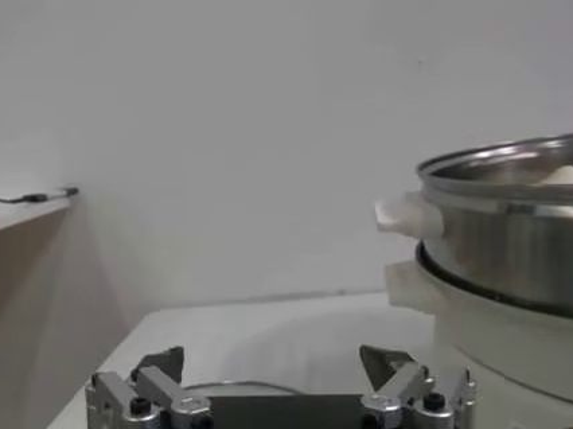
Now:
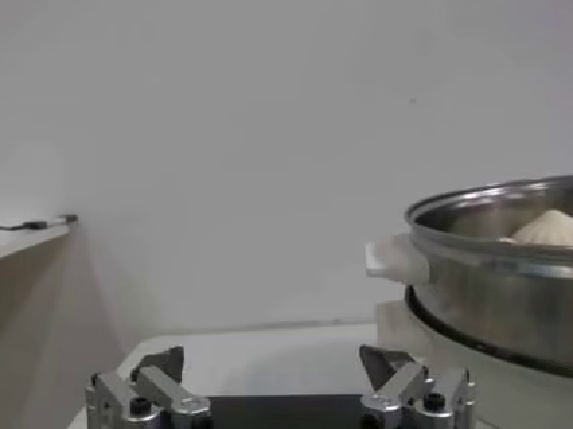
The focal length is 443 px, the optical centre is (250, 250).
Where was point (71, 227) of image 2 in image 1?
[72, 201]
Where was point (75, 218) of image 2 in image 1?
[76, 191]
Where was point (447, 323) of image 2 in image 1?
[460, 276]
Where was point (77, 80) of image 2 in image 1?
[73, 47]
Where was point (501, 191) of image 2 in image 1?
[514, 150]
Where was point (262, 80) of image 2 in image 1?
[264, 44]
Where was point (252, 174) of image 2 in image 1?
[254, 142]
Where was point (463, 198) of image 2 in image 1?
[476, 157]
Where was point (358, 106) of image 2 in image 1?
[363, 70]
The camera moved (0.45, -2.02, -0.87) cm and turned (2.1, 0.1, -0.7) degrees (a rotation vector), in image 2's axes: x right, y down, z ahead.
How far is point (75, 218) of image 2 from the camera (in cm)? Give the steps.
In image 1: (76, 191)
Lens distortion: small
Corrected for the turn = (76, 191) rotated by (-2.1, -0.1, 0.7) degrees = (76, 205)
Disparity in y = 205 − 218 = -13 px
Pixels from centre = 205 − 250 = -45 px
Depth = (focal length × move down − pixels from centre × move ahead) / disparity = (443 × (-2.02) − (-45) × (-0.87)) / (-13) = (-894.86 − 39.15) / (-13) = -934.01 / (-13) = 71.8 cm
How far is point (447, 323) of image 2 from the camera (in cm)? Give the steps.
In image 1: (460, 276)
Lens distortion: small
Corrected for the turn = (460, 276) rotated by (-2.1, -0.1, 0.7) degrees = (459, 295)
Disparity in y = 295 − 323 = -28 px
Pixels from centre = 295 − 250 = 45 px
Depth = (focal length × move down − pixels from centre × move ahead) / disparity = (443 × (-2.02) − 45 × (-0.87)) / (-28) = (-894.86 − (-39.15)) / (-28) = -855.71 / (-28) = 30.6 cm
